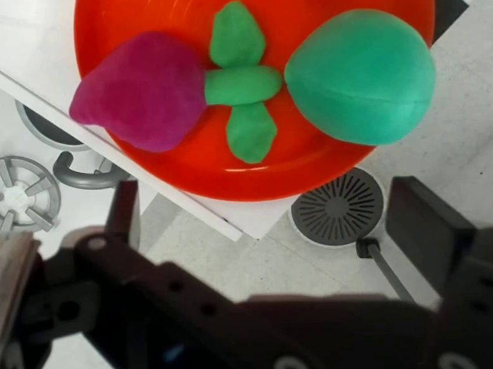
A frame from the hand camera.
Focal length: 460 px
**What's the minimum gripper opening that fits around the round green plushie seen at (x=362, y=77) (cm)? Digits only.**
6.1

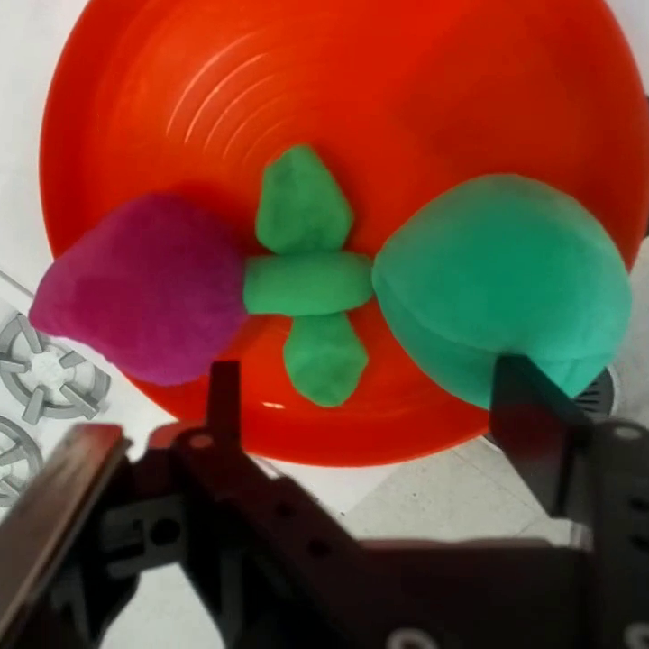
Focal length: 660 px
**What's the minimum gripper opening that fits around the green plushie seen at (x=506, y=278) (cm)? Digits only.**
5.7

